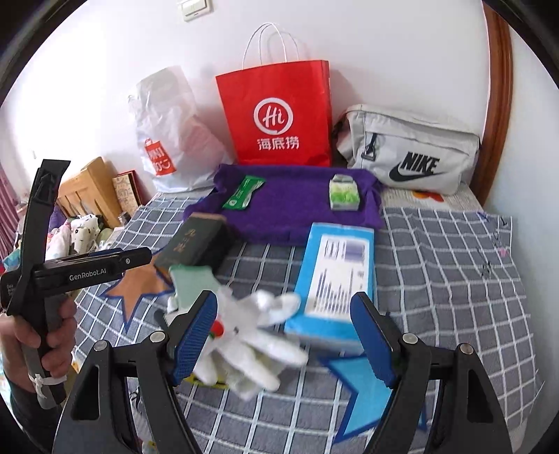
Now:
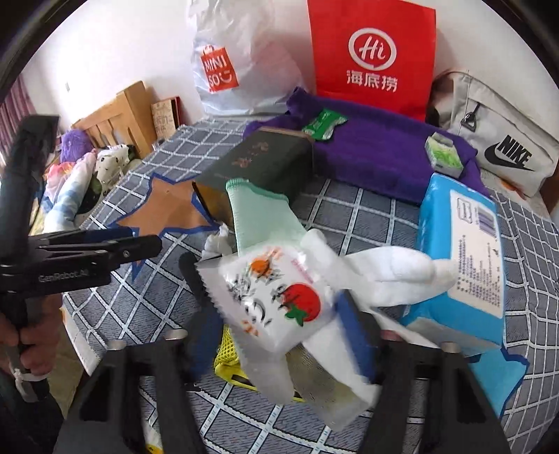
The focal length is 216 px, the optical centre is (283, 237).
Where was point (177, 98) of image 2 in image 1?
[133, 171]
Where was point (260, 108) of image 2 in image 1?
[196, 185]
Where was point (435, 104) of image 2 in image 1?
[338, 145]
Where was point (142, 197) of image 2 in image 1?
hidden
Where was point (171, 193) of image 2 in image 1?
[140, 268]
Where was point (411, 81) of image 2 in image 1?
[309, 136]
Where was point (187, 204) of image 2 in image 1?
[153, 276]
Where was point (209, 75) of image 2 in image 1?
[153, 162]
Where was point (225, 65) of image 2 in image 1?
[163, 155]
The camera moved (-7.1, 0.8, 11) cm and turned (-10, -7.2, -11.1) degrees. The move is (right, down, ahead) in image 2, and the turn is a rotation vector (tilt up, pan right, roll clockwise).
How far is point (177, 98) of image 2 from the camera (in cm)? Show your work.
Same point in image 1: (133, 171)
Lens distortion: too large to triangulate
Depth ≈ 61.0 cm
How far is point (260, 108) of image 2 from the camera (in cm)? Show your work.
Same point in image 1: (196, 185)
Lens distortion: too large to triangulate
Depth ≈ 37.2 cm
